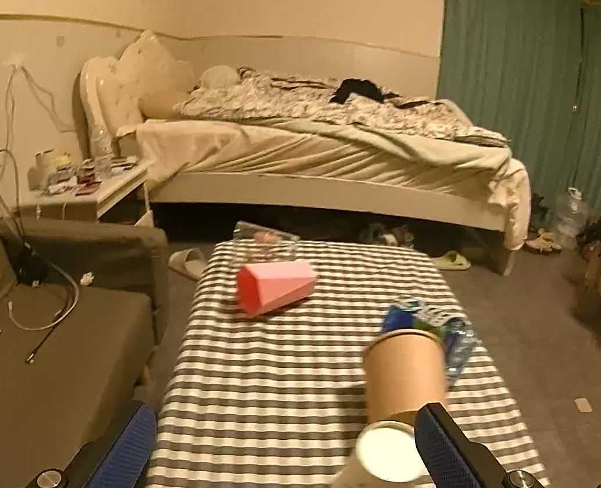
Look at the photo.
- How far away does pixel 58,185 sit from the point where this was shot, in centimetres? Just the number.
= 101.4
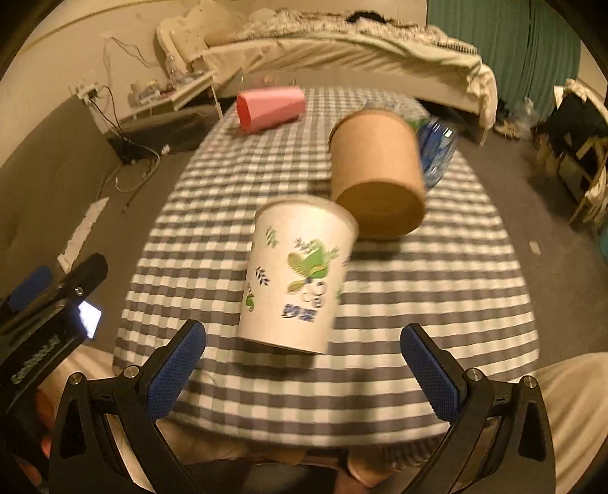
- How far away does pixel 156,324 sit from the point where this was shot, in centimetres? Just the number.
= 16.3
